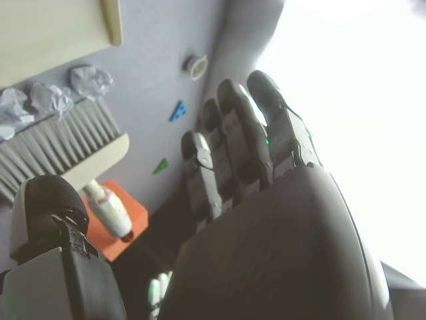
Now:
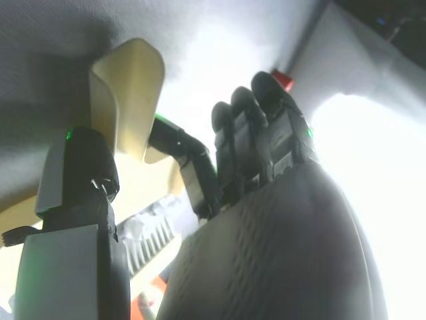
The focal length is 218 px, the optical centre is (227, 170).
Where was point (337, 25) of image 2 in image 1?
out of view
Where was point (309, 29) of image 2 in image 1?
out of view
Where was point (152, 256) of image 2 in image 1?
[92, 150]
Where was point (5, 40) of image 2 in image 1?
out of view
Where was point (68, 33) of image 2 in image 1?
out of view
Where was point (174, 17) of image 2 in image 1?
out of view
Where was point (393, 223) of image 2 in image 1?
[371, 127]
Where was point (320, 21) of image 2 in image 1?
out of view
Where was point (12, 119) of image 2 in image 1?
out of view
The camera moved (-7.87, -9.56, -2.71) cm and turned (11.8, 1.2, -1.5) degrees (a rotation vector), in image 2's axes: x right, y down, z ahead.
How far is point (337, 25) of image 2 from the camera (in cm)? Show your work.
In image 1: out of view, so can't triangulate
Depth ≈ 32.5 cm
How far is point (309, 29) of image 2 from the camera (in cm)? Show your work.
In image 1: out of view, so can't triangulate
Depth ≈ 32.5 cm
